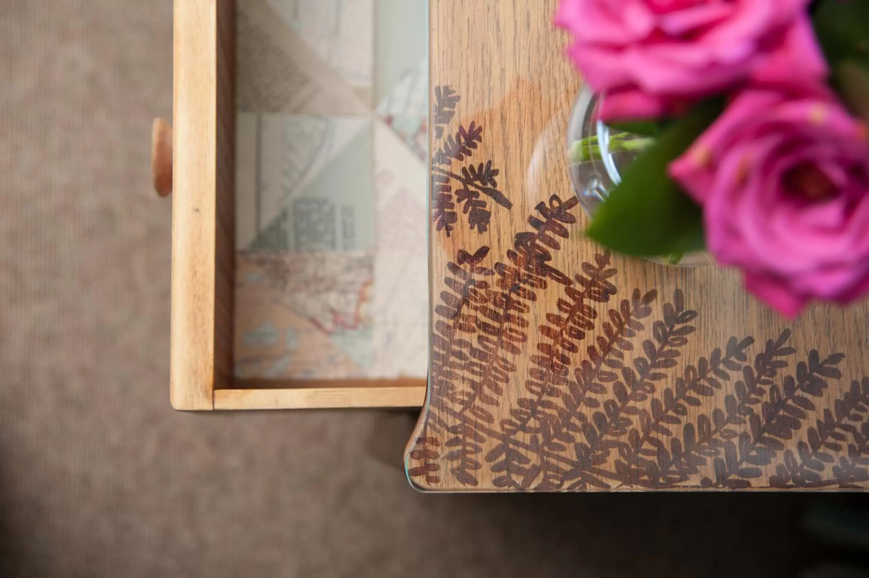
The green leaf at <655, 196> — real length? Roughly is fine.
Approximately 7 cm
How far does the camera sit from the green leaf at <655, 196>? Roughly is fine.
Approximately 31 cm
